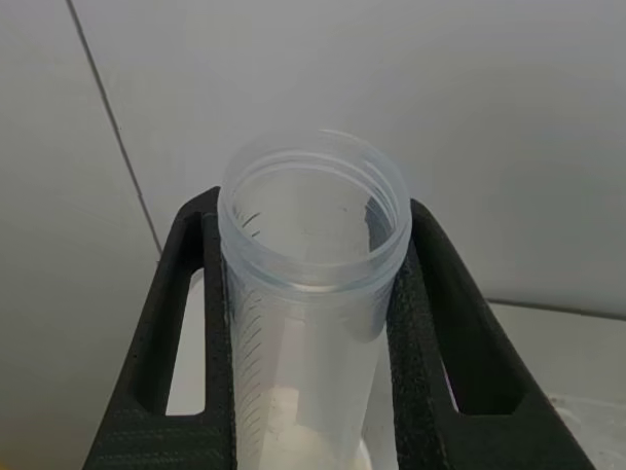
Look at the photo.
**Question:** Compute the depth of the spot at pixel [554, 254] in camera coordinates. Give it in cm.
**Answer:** Estimated at 41.1 cm.

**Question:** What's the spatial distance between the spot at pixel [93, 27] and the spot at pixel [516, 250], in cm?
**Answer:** The distance is about 27.5 cm.

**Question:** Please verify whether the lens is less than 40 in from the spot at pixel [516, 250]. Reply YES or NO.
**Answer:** YES

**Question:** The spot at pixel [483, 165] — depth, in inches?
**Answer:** About 14.3 in from the camera.

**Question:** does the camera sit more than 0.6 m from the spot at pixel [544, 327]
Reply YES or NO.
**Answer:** NO

